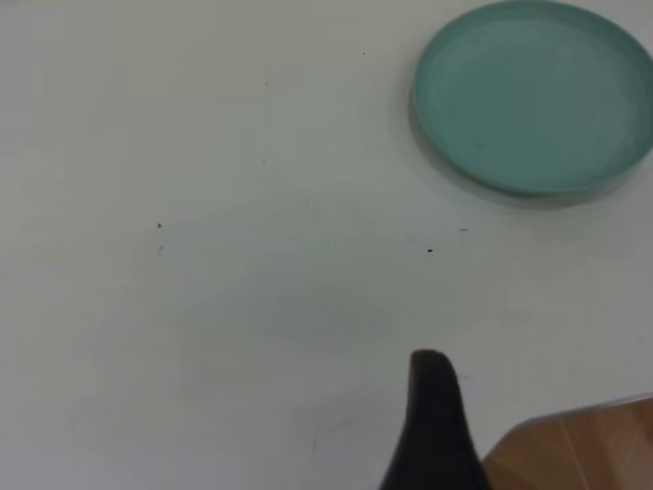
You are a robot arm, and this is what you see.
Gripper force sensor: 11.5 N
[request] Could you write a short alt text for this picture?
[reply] A teal plate sits on a scuffed white tabletop, with a dark gripper finger at the bottom edge.
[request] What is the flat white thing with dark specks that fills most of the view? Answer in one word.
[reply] Table
[request] The spot at <388, 201> — depth?
[reply] 0.501 m
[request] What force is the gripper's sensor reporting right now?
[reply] The gripper's force sensor is reporting 11.5 N.
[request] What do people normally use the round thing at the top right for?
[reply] It is normally used for serving or holding food.
